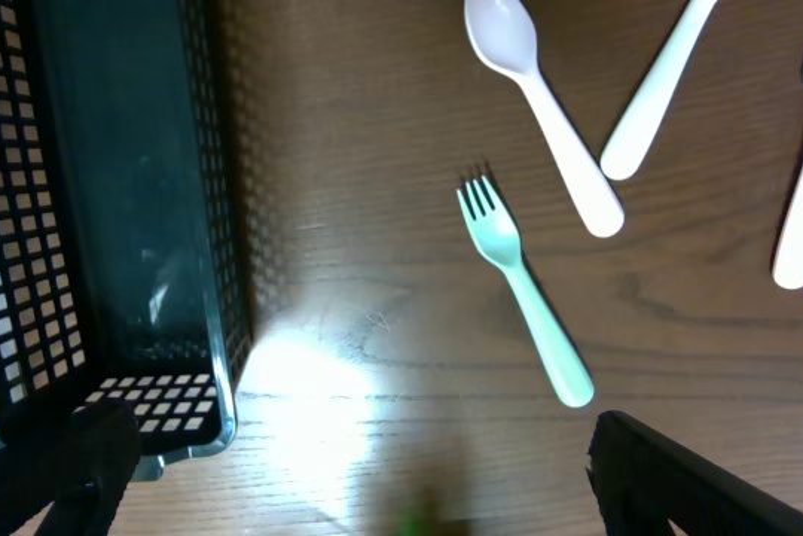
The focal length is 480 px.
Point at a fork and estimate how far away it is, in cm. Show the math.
Pixel: (491, 225)
Opposite edges: (468, 182), (580, 406)
Apparent size = √((580 - 468)² + (406 - 182)²) = 250 px
True size ≈ 15.7 cm
Distance = focal length × true size / apparent size = 480 × 15.7 / 250 = 30.1 cm
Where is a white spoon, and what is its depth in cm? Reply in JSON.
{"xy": [501, 30], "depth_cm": 25.9}
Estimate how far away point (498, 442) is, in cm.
31.7
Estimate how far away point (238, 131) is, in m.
0.29
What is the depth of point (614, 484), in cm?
8.6
